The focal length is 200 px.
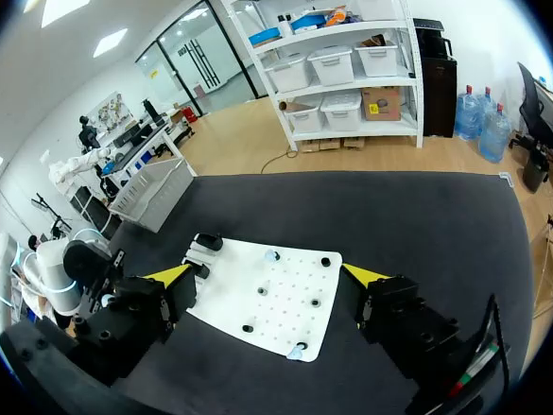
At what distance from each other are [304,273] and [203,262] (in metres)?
0.19

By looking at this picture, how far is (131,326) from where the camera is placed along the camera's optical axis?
4.5 centimetres

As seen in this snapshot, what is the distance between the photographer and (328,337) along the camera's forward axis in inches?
8.19

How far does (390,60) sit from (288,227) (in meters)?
1.35

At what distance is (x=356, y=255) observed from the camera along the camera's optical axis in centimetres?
26.4

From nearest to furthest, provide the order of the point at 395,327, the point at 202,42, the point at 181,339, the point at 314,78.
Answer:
the point at 395,327 < the point at 181,339 < the point at 314,78 < the point at 202,42

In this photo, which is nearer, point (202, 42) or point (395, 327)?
point (395, 327)

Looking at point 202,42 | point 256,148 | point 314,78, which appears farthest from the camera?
point 202,42

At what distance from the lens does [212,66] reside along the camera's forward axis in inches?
123.43

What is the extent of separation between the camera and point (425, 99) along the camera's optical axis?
108.7 cm

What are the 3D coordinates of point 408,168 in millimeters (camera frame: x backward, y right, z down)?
(-1214, 971, -271)

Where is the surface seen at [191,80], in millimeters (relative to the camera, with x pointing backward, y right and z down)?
(-3487, -1882, -2789)

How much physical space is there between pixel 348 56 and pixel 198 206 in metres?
1.24

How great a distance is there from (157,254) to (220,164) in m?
1.94

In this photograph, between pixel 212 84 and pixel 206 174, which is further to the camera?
pixel 212 84

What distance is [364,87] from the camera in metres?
1.22

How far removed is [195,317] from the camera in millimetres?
285

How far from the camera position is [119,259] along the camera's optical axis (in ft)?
0.81

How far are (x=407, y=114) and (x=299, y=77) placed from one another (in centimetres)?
101.1

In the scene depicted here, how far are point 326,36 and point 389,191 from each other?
67.09 inches

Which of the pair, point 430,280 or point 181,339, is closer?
point 430,280

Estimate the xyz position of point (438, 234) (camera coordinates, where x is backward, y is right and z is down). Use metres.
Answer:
(-0.223, 0.240, 0.044)

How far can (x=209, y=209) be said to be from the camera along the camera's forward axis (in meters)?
0.46
